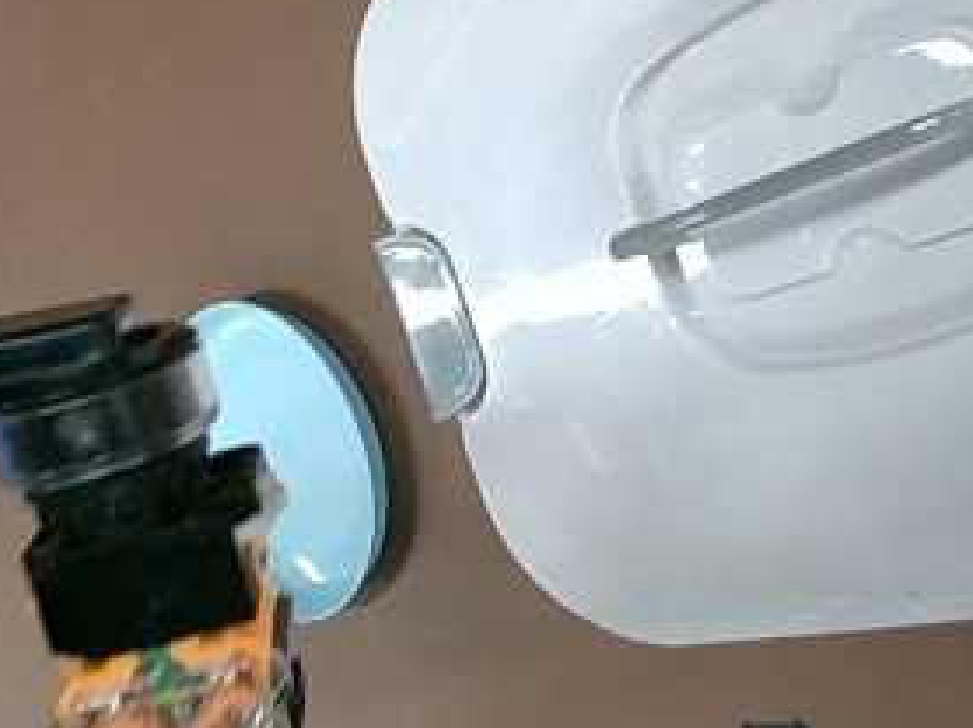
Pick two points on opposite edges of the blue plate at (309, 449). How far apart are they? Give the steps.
True span: about 16.8 cm
Edge pixels: (233, 303), (365, 582)
Apparent span = sqrt((365 - 233)^2 + (582 - 303)^2) = 309 px
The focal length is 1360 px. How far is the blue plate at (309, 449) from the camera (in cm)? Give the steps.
Distance = focal length * true span / apparent span = 1360 * 16.8 / 309 = 73.9 cm
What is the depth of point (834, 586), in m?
0.369
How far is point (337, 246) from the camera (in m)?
0.708
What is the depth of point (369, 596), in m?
0.745
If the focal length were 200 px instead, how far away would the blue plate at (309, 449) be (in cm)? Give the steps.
Distance = focal length * true span / apparent span = 200 * 16.8 / 309 = 10.9 cm
